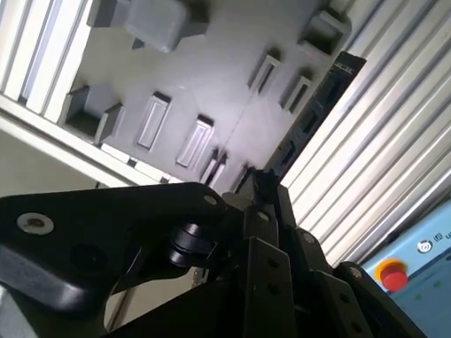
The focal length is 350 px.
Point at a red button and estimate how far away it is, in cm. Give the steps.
Pixel: (392, 277)
Opposite edges: (388, 266), (399, 289)
Apparent size = √((399 − 388)² + (289 − 266)²) = 25 px
Actual size ≈ 2.9 cm
Depth = focal length × actual size / apparent size = 350 × 2.9 / 25 = 40.6 cm
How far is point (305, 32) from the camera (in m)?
0.316
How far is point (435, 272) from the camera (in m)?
0.419
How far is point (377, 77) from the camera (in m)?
0.341
